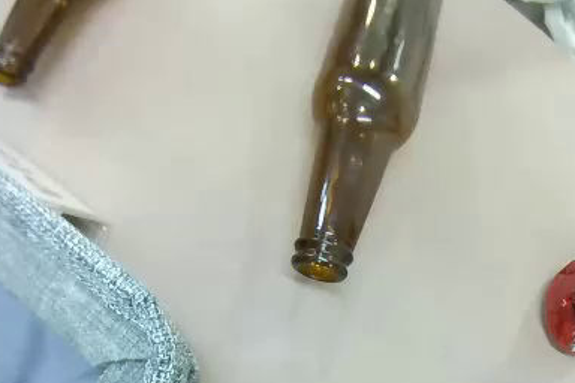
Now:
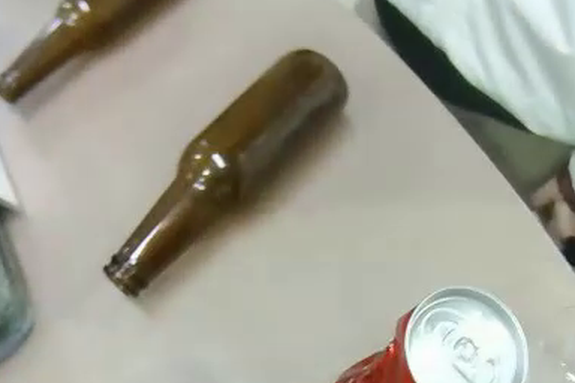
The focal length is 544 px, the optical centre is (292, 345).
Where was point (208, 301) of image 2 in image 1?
[395, 255]
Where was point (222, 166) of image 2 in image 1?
[378, 97]
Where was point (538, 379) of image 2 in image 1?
out of view
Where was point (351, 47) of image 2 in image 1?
out of view
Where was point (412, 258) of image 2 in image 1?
[549, 153]
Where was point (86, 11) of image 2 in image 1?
out of view
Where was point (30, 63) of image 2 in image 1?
[30, 29]
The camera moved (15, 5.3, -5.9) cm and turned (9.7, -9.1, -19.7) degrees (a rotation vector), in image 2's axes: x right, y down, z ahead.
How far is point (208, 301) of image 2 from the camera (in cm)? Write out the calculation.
Match in image 1: (395, 255)
Lens distortion: small
Corrected for the turn = (395, 255) rotated by (-9.7, 9.1, 19.7) degrees = (495, 401)
Shift in x = 495 - 208 = 287 px
Pixels from centre = 495 - 292 = 203 px
Depth = (focal length * move right - pixels from centre * move ahead) / shift = (544 * 15 - 203 * (-5.9)) / 287 = (8160 - (-1197.7)) / 287 = 9357.7 / 287 = 32.6 cm
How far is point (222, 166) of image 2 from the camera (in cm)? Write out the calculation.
Match in image 1: (378, 97)
Lens distortion: too large to triangulate
Estimated depth ≈ 29.8 cm
